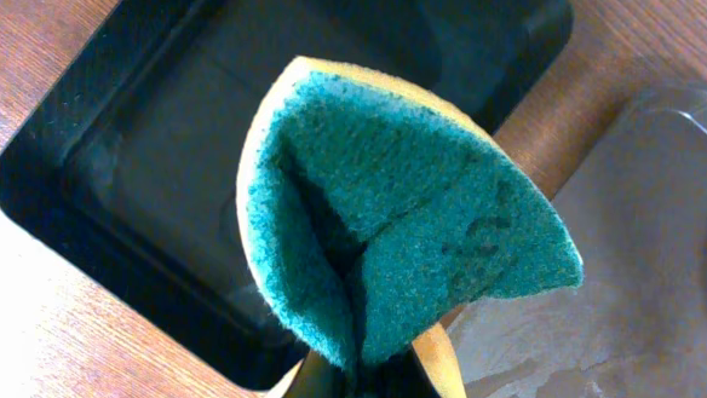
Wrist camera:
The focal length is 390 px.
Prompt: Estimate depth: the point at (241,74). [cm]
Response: 23.5

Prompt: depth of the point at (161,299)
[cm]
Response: 23.3

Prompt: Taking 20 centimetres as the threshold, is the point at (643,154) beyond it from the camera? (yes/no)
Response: yes

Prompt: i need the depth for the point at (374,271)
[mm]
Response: 73

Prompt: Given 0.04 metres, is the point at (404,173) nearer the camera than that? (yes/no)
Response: no

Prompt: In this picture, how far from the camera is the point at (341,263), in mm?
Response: 77

